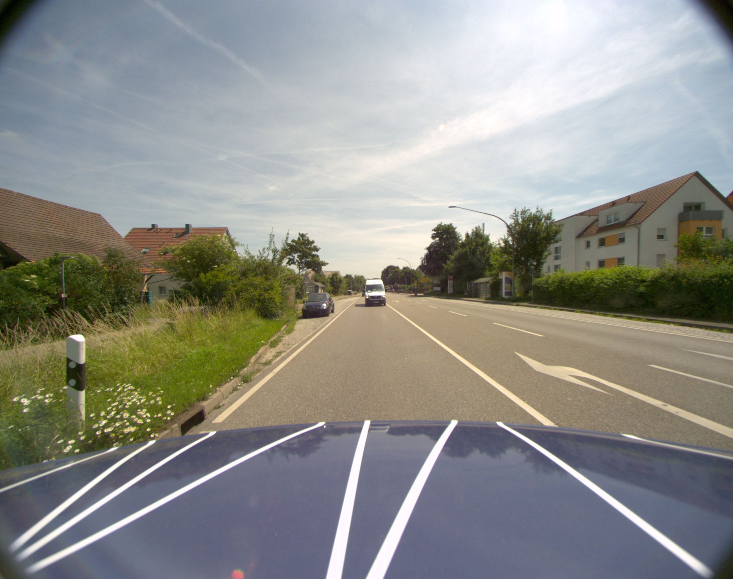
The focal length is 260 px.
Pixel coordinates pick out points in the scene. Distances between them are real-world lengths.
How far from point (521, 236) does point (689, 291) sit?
1627 centimetres

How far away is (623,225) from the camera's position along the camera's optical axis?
2969 centimetres

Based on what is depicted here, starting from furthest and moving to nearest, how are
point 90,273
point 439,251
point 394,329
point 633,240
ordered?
1. point 439,251
2. point 633,240
3. point 90,273
4. point 394,329

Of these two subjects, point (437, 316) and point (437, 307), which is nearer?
point (437, 316)

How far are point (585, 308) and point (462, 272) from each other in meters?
24.2

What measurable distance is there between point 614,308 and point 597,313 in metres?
1.54

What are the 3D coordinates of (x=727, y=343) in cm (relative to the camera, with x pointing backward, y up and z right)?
(-690, -137, 963)

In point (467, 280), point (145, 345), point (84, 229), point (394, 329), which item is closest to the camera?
point (145, 345)

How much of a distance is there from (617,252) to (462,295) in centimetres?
1836

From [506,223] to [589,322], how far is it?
57.2 feet

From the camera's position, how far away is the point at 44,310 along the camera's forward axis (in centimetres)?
1209

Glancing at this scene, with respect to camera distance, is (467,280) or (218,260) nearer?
(218,260)

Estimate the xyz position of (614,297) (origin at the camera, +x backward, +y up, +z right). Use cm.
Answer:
(-1383, -27, 1327)

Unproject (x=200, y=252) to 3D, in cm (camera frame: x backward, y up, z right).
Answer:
(-1439, 222, -939)

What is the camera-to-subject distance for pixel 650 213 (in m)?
27.6

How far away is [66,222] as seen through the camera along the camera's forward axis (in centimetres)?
2312

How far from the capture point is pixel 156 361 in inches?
196

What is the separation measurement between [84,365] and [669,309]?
19.4 m

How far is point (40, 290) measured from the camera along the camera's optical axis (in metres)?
12.3

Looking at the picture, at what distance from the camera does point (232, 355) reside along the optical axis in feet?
20.5

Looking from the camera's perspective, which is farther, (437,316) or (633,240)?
(633,240)

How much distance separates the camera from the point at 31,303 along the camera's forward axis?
38.6ft

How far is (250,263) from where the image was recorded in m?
15.6
